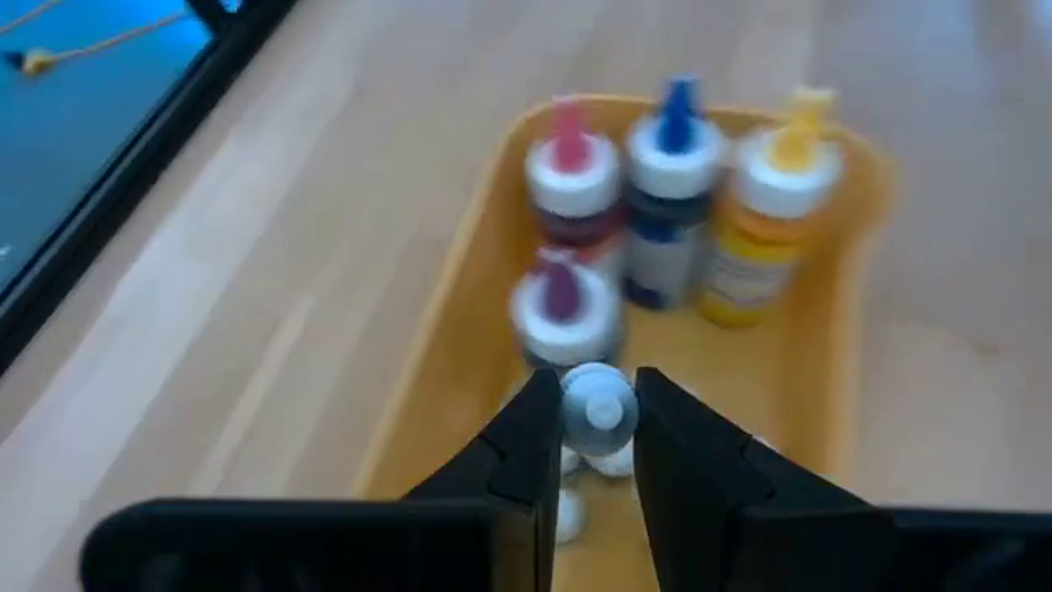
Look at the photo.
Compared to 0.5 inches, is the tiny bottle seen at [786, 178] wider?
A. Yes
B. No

A

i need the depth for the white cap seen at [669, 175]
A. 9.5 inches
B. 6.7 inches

B

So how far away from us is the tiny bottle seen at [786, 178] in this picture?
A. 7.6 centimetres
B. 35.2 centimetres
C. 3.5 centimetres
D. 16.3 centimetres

D

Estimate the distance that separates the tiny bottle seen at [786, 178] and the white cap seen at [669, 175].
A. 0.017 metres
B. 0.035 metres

B

